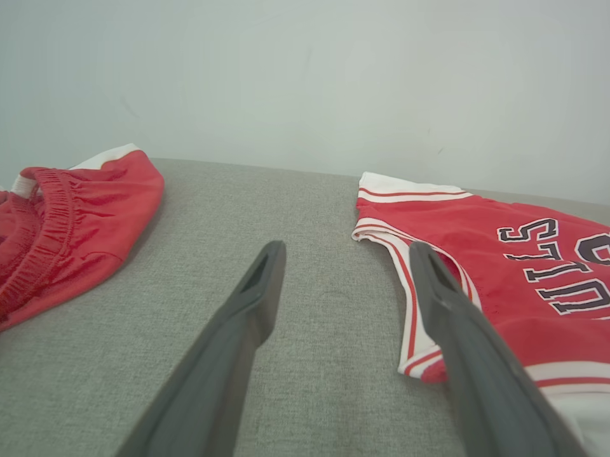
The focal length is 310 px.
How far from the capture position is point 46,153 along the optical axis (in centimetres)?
63.4

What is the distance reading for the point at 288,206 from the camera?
0.330 meters

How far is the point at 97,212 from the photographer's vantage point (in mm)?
261

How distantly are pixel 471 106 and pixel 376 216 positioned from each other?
391mm

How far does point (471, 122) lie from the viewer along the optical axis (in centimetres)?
54.6

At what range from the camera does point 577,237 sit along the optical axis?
11.04 inches

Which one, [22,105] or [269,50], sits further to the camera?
[22,105]

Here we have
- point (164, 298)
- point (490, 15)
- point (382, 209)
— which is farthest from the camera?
point (490, 15)

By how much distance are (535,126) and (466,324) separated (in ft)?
2.147

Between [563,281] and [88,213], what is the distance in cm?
39.1

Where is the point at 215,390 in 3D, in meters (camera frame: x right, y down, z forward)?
(-0.018, 0.032, 0.064)

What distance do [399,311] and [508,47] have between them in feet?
1.722

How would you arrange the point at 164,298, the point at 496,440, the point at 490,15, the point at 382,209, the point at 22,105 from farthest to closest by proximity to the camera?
the point at 22,105, the point at 490,15, the point at 382,209, the point at 164,298, the point at 496,440

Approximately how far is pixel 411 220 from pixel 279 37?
1.268 ft

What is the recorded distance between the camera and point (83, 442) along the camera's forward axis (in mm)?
157

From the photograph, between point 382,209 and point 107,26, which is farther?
point 107,26

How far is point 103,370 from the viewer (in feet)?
0.603

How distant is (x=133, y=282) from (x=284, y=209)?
0.148 m

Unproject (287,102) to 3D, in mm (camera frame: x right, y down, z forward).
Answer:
(-31, -225, 550)

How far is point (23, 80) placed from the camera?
56.0 centimetres

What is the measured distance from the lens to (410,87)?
20.52 inches

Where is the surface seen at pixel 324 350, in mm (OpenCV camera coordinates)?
(12, 76, 194)

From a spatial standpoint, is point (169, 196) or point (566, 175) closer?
point (169, 196)
